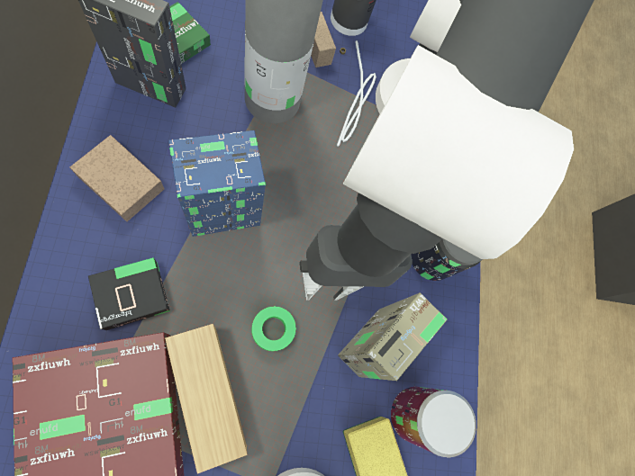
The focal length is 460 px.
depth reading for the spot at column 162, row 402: 0.546 m
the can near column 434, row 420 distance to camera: 0.539 m
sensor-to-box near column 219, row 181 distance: 0.516 m
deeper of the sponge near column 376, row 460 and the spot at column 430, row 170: the sponge near column 376, row 460
